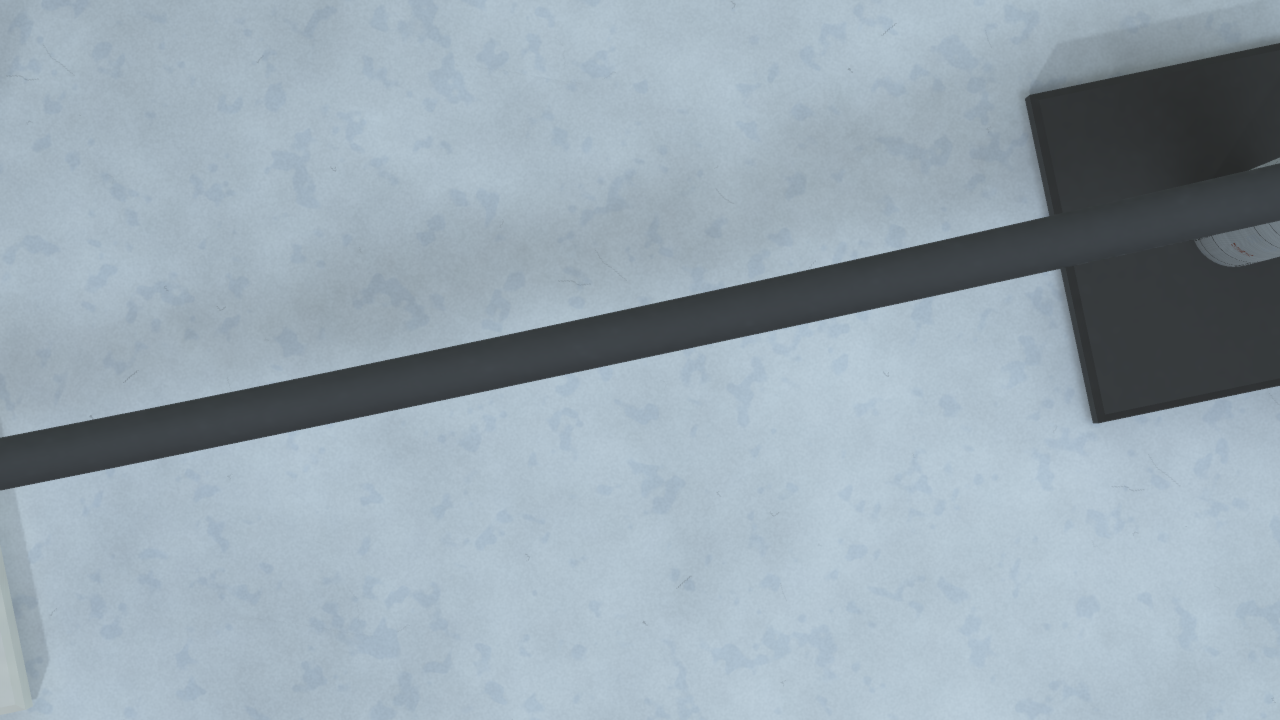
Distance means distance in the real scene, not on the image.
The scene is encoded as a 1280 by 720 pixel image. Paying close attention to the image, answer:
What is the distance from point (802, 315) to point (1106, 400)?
18.1 cm

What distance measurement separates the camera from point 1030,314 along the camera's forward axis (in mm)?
920

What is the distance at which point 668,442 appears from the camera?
92.0cm

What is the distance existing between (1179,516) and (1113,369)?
46 mm

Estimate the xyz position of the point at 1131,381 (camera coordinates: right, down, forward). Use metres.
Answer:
(0.130, 0.006, 0.905)

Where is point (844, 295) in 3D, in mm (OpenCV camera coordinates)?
(44, -14, 743)

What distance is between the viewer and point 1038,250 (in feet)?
2.376

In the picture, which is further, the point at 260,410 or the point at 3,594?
the point at 3,594

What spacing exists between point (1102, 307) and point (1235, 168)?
2.01 inches

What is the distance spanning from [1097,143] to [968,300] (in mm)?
55

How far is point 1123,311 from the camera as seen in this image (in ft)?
2.969

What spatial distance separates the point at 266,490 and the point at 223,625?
0.038 m

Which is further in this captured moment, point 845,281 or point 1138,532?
point 1138,532

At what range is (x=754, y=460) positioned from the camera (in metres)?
0.919

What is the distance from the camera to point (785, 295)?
0.747 metres

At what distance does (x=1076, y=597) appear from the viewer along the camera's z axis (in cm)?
91.9

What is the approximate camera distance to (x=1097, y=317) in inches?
35.62

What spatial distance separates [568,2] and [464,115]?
41 millimetres

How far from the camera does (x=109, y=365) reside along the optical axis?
3.020 ft

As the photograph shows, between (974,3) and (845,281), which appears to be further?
(974,3)

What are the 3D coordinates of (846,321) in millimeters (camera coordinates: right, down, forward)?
(56, -10, 920)
